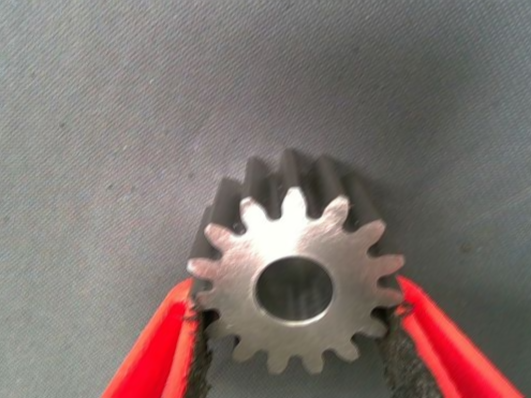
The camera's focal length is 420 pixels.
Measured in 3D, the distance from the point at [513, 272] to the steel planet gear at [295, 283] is 0.06 meters.
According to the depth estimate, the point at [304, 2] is 0.08 meters from the camera.
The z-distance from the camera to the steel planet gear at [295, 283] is 0.09 meters.
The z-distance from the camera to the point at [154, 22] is 0.08 meters.
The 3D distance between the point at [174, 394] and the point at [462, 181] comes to 0.08 meters.
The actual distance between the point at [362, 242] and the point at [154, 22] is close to 0.06 meters.
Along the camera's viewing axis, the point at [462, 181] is 0.10 meters out.
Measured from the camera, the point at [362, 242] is 0.08 meters away.
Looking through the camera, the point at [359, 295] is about 0.08 meters away.
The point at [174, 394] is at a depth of 0.06 meters.
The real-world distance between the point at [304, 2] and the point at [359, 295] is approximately 0.06 meters.
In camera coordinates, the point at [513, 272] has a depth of 0.10 meters.
